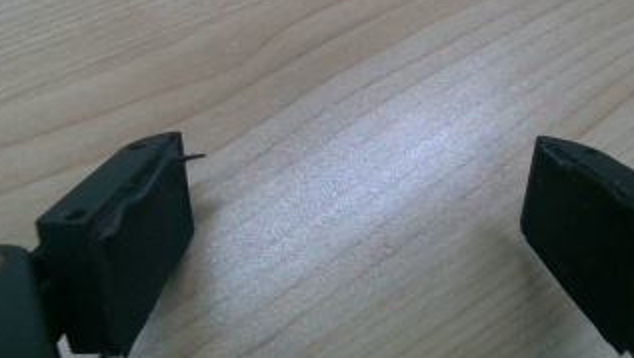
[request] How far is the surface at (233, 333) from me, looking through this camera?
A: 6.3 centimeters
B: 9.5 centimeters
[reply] B
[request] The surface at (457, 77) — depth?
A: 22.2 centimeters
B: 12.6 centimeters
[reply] B
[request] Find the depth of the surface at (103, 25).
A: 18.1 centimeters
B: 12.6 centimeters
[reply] B
